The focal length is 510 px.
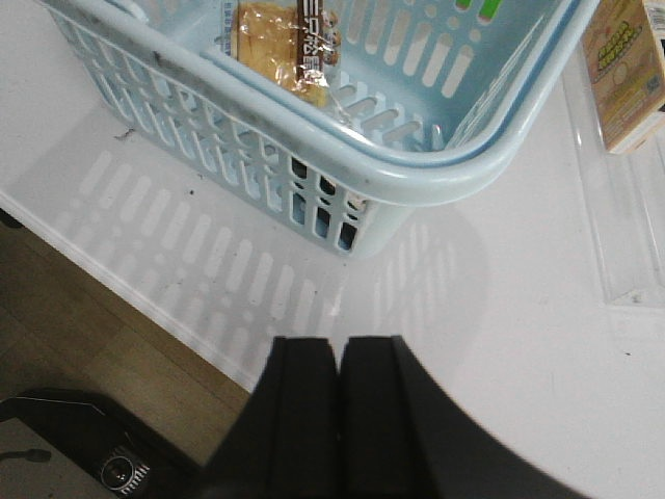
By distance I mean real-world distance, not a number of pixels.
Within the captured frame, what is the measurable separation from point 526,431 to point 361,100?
29.4 cm

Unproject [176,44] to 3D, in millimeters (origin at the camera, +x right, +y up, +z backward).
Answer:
(-68, 85, -228)

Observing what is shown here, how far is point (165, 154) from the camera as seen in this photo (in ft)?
1.363

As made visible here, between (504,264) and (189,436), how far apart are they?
2.861ft

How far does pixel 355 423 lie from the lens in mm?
86

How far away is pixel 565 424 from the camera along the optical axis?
1.198ft

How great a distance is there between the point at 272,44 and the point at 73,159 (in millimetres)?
180

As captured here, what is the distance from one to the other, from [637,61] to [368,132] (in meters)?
0.227

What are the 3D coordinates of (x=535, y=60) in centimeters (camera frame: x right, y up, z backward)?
(10.0, 8.6, -25.1)

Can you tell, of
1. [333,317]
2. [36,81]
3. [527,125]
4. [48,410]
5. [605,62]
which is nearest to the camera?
[527,125]

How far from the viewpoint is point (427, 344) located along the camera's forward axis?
378 millimetres

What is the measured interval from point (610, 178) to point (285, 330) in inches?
12.42

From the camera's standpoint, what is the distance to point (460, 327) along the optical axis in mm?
386

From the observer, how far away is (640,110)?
418 mm

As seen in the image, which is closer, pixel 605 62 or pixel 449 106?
pixel 449 106

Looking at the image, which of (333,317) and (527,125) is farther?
(333,317)

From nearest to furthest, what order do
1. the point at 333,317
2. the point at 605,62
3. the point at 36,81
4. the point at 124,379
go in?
the point at 333,317, the point at 36,81, the point at 605,62, the point at 124,379

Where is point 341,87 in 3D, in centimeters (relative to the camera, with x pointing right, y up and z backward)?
(1.1, 13.3, -45.7)

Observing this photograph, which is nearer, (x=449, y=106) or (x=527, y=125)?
(x=527, y=125)

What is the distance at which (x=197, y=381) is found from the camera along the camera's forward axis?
43.64 inches

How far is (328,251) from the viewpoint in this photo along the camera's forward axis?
394 mm

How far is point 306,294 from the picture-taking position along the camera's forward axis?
0.383m
